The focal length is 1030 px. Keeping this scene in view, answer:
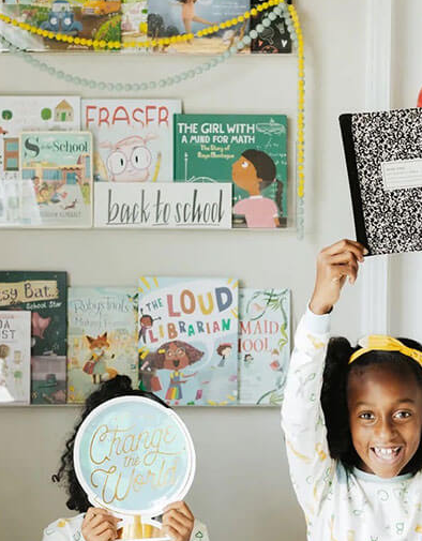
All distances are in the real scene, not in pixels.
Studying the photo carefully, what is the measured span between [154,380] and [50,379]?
0.88ft

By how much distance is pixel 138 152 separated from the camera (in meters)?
2.64

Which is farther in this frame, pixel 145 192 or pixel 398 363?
pixel 145 192

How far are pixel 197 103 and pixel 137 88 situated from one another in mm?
156

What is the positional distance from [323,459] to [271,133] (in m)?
1.05

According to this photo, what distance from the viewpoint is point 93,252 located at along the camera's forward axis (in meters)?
2.67

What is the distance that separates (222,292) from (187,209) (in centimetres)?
23

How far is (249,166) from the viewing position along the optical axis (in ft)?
8.64

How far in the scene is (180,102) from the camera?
2651 mm

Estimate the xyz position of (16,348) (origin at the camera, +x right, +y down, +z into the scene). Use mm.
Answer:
(-498, 201, 2650)

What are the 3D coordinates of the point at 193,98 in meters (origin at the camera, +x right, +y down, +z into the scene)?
(-0.04, -0.44, 2.66)

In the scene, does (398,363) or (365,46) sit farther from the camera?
(365,46)

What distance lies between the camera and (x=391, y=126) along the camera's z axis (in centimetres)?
182

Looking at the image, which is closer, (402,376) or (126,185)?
(402,376)

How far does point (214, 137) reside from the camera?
264cm

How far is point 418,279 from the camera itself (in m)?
2.71

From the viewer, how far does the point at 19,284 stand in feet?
8.72

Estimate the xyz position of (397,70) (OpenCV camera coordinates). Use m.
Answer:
(0.48, -0.51, 2.69)

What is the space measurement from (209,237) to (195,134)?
26cm

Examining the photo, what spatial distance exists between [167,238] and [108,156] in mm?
252

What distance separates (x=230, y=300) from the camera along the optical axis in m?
2.65
